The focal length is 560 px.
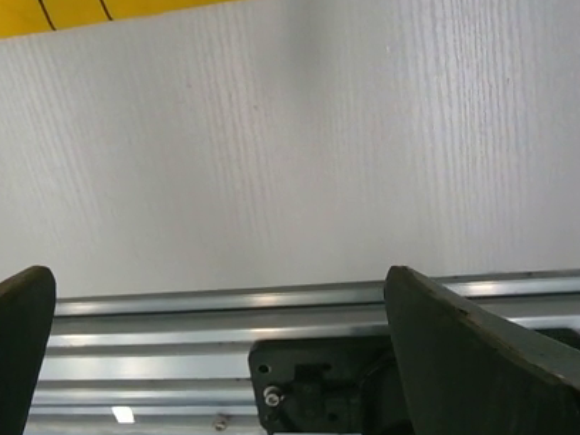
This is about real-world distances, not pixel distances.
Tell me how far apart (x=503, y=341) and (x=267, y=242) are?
0.246 meters

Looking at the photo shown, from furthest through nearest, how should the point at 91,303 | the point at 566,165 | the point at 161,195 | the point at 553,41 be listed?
the point at 91,303 > the point at 161,195 > the point at 566,165 > the point at 553,41

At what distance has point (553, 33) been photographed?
27.8 centimetres

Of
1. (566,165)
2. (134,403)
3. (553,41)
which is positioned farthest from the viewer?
(134,403)

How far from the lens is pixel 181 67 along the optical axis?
0.297 meters

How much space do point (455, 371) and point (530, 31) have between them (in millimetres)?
224

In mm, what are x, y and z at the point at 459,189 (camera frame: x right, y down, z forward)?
(92, -15, 315)

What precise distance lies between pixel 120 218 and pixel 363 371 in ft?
0.584

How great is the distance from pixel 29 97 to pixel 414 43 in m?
0.218

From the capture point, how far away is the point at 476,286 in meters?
0.343

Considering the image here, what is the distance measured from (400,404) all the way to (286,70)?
187 mm

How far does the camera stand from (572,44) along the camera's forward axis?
279 millimetres

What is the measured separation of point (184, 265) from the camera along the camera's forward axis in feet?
1.149

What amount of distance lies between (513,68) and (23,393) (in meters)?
0.263

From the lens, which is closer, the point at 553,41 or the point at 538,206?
the point at 553,41

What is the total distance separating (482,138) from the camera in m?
0.302

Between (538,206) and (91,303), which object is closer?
(538,206)

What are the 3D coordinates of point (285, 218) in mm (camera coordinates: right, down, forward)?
(-4, 0, 331)

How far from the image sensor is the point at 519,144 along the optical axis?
302 millimetres

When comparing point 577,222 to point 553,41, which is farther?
point 577,222

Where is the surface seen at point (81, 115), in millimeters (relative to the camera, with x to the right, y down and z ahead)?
(-122, -59, 313)

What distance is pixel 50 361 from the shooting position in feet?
1.286

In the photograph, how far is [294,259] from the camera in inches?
13.47
